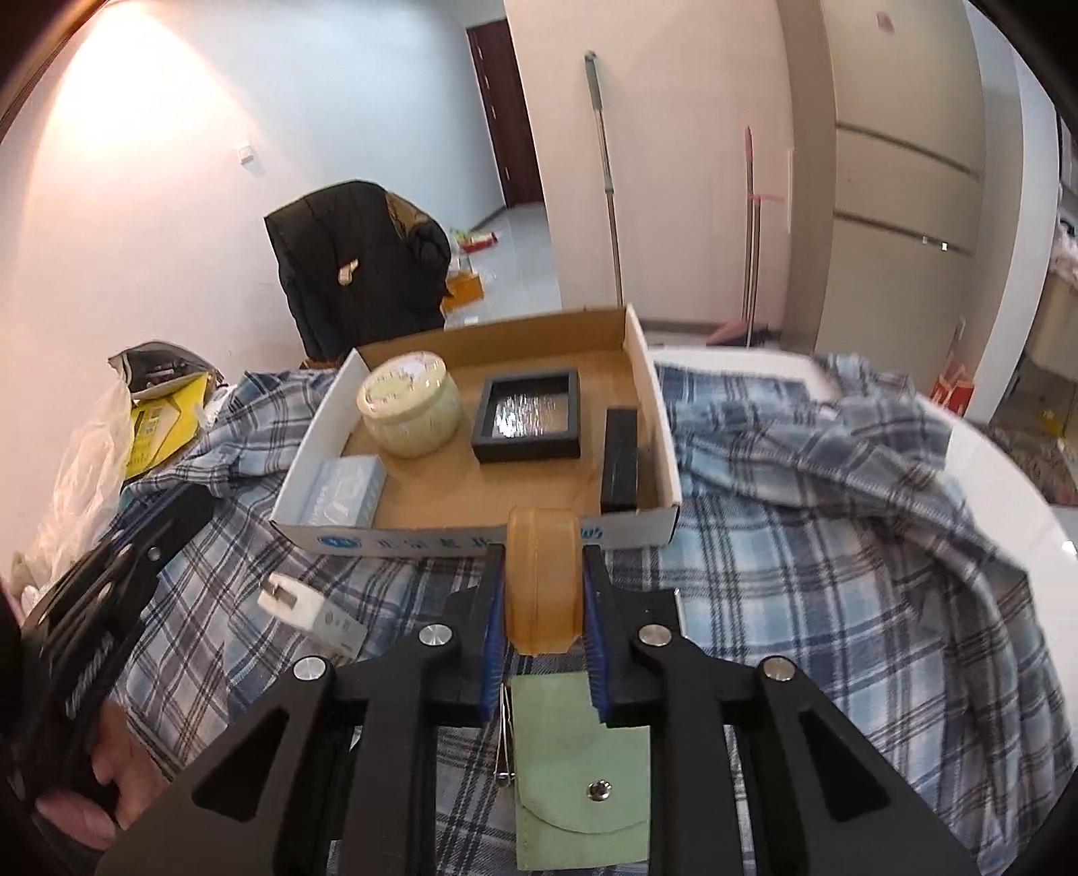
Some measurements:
As for the blue plaid cloth at pixel (825, 542) and the cream container at pixel (409, 399), the farther away is the cream container.
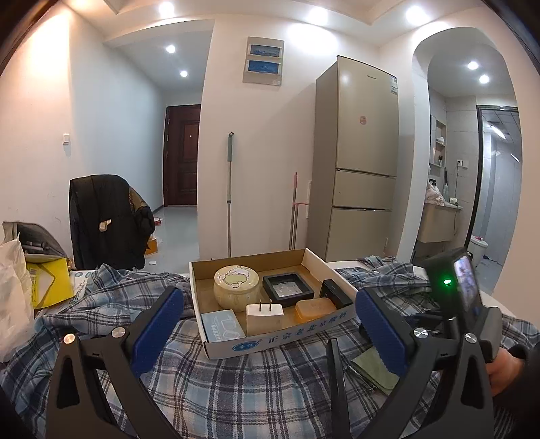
As for the cartoon lid at pixel (235, 278) and the cardboard box at pixel (304, 262), the farther away is the cardboard box.
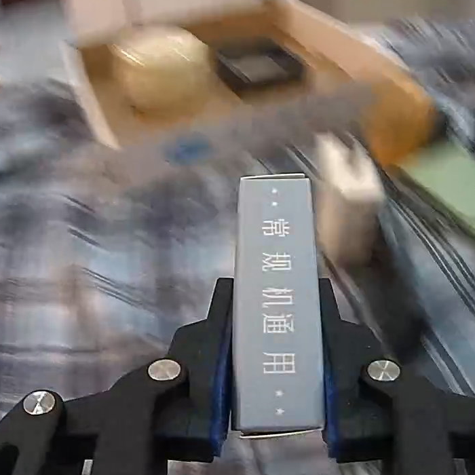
As for the long grey box at pixel (275, 295) and the green pouch at pixel (460, 182), the farther away is the green pouch.
